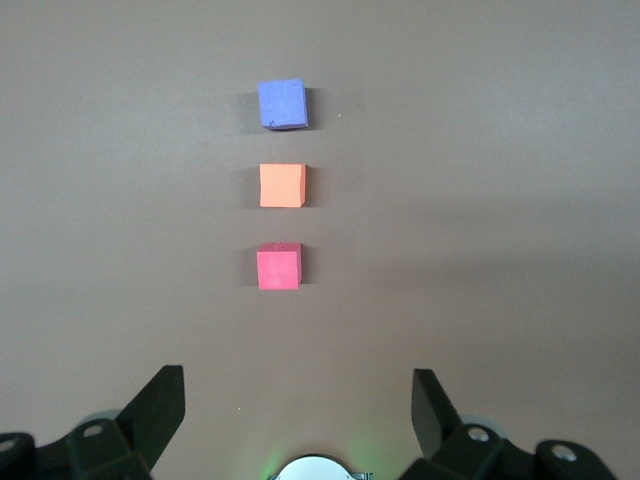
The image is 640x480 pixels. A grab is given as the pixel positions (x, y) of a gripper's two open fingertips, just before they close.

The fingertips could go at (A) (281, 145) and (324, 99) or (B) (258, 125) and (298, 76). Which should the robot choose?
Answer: B

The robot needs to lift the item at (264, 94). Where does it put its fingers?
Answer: [[256, 108], [313, 104]]

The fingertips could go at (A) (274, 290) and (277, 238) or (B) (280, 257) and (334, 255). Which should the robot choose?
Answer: A

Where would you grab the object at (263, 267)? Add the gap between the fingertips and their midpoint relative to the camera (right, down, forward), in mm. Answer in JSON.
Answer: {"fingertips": [[255, 265], [306, 264]], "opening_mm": 81, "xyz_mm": [-66, 32, 607]}

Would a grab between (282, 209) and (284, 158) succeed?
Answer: Yes

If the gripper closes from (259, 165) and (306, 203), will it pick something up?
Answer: Yes

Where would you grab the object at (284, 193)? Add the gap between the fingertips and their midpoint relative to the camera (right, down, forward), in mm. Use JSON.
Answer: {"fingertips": [[257, 184], [309, 184]], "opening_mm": 78, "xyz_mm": [-59, -88, 575]}

